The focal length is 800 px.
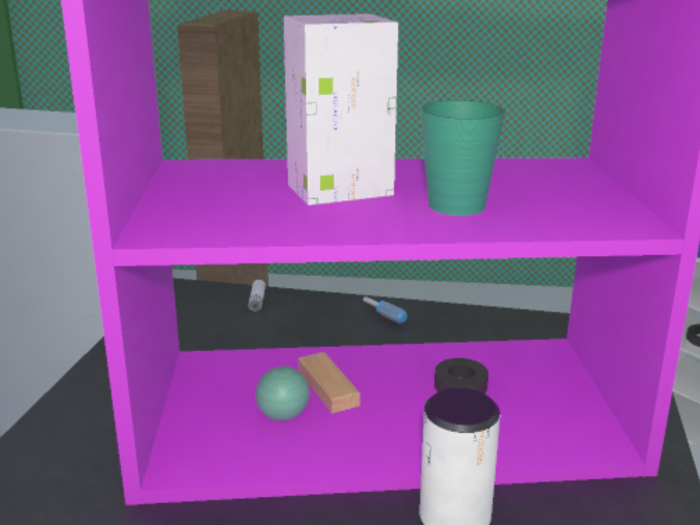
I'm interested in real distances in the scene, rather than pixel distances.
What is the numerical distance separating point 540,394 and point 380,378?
18.5 centimetres

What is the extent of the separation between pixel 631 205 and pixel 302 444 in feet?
1.335

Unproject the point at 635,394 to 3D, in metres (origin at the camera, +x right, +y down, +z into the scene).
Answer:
(0.292, 0.135, 0.807)

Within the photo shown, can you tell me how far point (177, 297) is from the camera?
1169 millimetres

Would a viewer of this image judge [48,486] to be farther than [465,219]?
Yes

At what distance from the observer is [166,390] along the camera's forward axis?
90.4cm

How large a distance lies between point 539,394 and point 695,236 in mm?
290

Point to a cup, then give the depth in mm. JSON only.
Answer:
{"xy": [459, 153], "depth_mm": 711}

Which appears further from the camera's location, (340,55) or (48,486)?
(48,486)

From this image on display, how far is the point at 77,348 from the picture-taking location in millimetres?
2140

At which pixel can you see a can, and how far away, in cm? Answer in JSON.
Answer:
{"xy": [458, 463], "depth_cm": 68.0}

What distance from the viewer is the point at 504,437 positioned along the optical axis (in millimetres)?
831

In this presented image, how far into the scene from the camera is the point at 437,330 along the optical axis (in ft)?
3.525

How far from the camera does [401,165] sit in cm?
89.1

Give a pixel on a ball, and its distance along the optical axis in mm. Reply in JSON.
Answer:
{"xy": [281, 393], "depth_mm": 831}

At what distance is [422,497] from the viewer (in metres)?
0.725

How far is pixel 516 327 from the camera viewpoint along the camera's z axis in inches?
42.56

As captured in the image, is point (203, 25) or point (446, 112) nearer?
point (446, 112)

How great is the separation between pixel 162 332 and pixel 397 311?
33.6 cm

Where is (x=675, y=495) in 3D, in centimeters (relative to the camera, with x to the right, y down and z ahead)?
(31.7, 22.6, 76.7)
